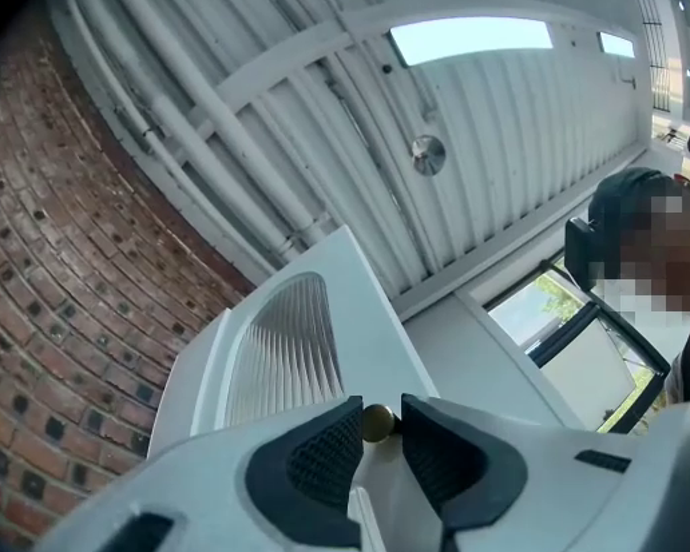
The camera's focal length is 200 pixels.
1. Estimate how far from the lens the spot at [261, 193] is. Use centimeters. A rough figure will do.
I'd estimate 90 centimeters.
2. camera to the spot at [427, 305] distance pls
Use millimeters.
1589 millimeters from the camera.
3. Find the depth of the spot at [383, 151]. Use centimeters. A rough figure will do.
Depth: 117 centimeters.
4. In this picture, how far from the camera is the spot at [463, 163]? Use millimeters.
It's about 1238 millimeters away.
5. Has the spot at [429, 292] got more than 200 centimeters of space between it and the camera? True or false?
False.
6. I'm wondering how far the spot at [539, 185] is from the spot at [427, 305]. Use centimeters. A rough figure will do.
Straight line: 166 centimeters.
